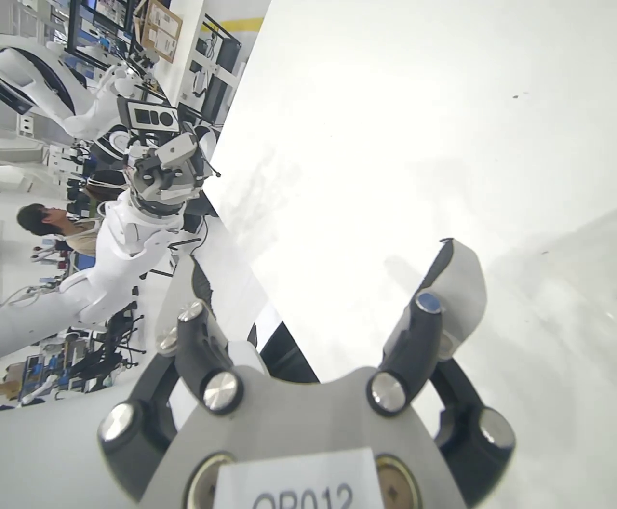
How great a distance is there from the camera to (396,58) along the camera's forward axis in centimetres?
26.1

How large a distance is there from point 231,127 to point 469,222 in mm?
552

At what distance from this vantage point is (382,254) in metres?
0.253

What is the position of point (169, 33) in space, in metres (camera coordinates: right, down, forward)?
(-0.839, -1.233, 1.255)

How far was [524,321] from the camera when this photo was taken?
0.171m

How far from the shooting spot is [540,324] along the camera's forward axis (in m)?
0.165

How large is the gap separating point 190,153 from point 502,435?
30.0 cm

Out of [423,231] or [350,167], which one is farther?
[350,167]

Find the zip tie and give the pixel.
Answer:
[212, 168]

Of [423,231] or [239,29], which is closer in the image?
[423,231]

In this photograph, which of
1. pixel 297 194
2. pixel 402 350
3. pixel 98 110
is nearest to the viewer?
pixel 402 350

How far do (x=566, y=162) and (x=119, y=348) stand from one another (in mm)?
5479

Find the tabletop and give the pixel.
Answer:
(385, 143)

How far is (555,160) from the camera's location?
0.167m

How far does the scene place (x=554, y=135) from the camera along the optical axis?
6.64 inches

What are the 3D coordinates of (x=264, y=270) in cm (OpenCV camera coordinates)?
(-8.4, 4.9, 39.1)

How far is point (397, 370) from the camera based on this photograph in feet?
0.199

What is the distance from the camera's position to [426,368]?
0.061 m

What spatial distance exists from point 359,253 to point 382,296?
0.190ft
